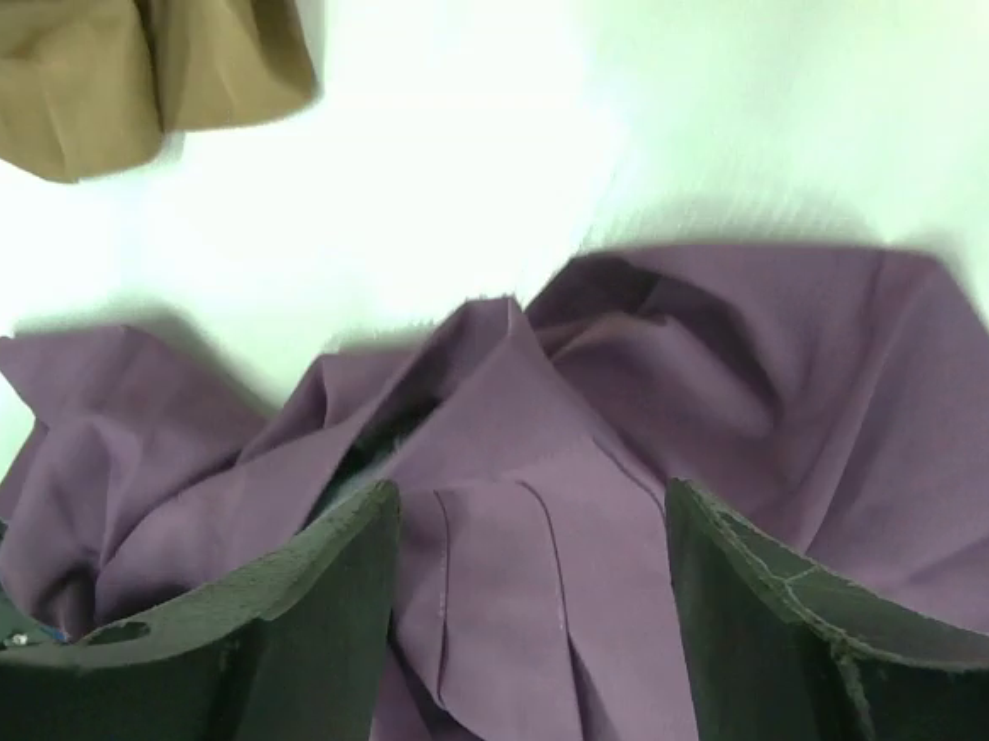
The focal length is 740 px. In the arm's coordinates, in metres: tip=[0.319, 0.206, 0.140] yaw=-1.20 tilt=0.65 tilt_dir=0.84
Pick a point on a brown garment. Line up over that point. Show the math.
Brown garment: pixel (53, 80)
Spot straight below the gripper: (644, 357)
Offset right in the picture: about -0.232 m
Offset up in the picture: about 0.096 m
Picture right, in the arm's axes = (cos(yaw), sin(yaw)) = (cos(-1.20), sin(-1.20)) = (0.362, -0.932)
Picture up, in the arm's axes = (-sin(yaw), cos(yaw)) = (0.932, 0.362)
Move = offset right * picture right + offset up * picture up = -0.232 * (0.362, -0.932) + 0.096 * (0.932, 0.362) = (0.005, 0.251) m
New position = tip + move = (0.319, 0.206) + (0.005, 0.251) = (0.324, 0.457) m
Length of the move = sqrt(0.005^2 + 0.251^2) = 0.251 m
Lined up before moving (within 0.02 m)? 0.251 >= 0.02, so no
